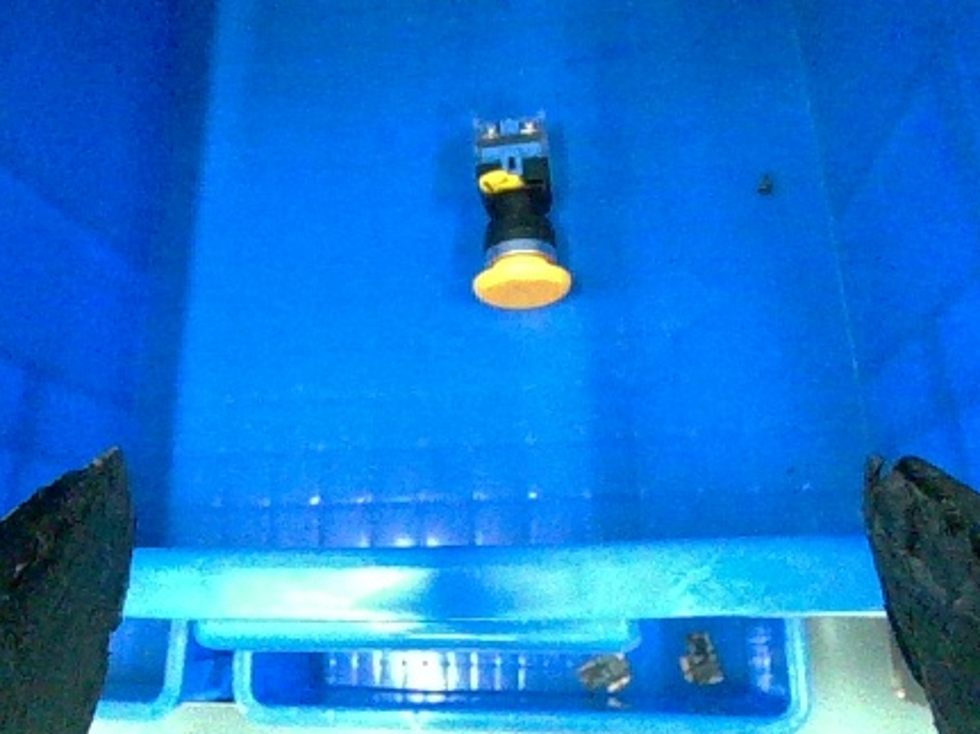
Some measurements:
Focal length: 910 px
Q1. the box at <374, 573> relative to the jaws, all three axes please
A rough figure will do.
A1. left: 18 mm; down: 85 mm; forward: 65 mm

